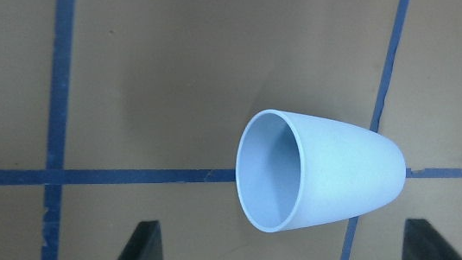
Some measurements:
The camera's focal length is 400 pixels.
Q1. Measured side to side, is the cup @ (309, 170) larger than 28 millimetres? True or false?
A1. true

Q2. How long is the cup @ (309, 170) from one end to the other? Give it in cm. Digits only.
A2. 12.3

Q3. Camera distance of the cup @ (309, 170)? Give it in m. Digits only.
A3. 0.226

